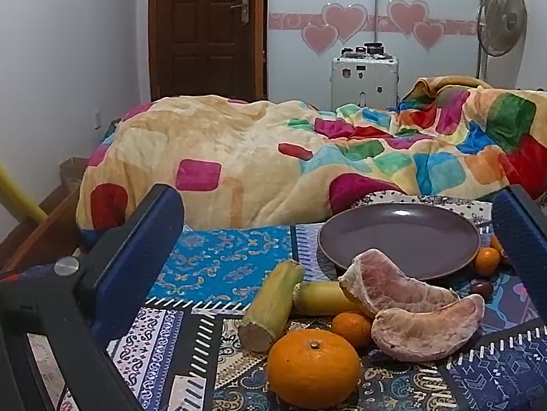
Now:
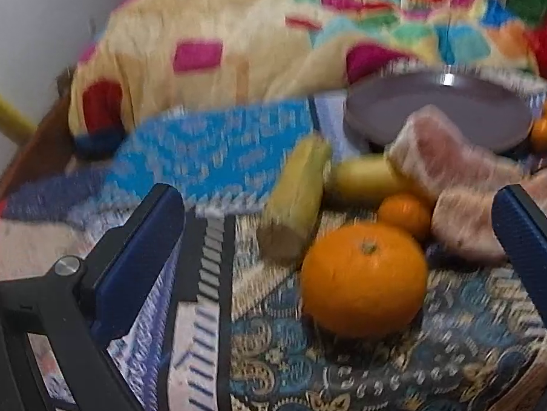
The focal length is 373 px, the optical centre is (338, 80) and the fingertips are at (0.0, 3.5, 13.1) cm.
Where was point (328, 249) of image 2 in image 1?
[285, 344]
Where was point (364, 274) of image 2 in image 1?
[308, 362]
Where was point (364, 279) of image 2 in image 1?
[308, 365]
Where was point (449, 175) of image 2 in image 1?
[387, 298]
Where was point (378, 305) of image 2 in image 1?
[314, 384]
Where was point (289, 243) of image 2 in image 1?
[262, 340]
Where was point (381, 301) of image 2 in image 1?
[317, 382]
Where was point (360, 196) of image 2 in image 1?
[320, 309]
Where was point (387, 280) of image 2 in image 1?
[324, 368]
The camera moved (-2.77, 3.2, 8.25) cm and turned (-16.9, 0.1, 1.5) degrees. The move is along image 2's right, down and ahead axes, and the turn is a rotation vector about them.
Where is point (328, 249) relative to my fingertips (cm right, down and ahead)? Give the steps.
Same point in image 1: (285, 344)
Lens distortion: too large to triangulate
Estimated depth: about 17.2 cm
Right of the camera: about -0.5 cm
Down from the camera: about 8.4 cm
From the fingertips = (right, down, depth) - fingertips = (-0.5, 8.4, 17.2) - (0.0, 3.5, 13.1) = (-0.5, 4.9, 4.1) cm
Is that point where the fingertips would close? no
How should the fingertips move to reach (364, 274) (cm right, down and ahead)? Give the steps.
Same point in image 1: (308, 362)
Lens distortion: too large to triangulate
Estimated depth: about 15.5 cm
Right of the camera: about 1.2 cm
Down from the camera: about 8.9 cm
From the fingertips = (right, down, depth) - fingertips = (1.2, 8.9, 15.5) - (0.0, 3.5, 13.1) = (1.2, 5.4, 2.4) cm
Is that point where the fingertips would close? no
